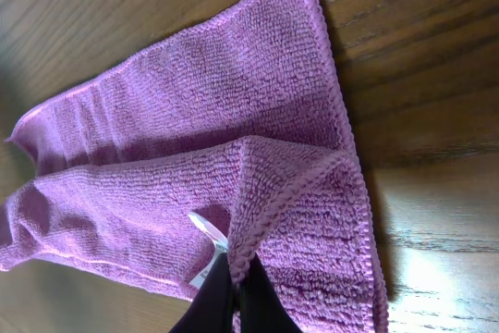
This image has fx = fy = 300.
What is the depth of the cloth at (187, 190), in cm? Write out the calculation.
Real size ≈ 13.3 cm
Opposite edges: (187, 29), (187, 298)
Apparent size = 298 − 29 = 269 px
Depth = focal length × real size ÷ apparent size = 300 × 13.3 ÷ 269 = 14.8 cm
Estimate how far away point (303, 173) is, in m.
0.085
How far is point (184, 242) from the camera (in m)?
0.156
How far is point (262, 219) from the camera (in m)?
0.085
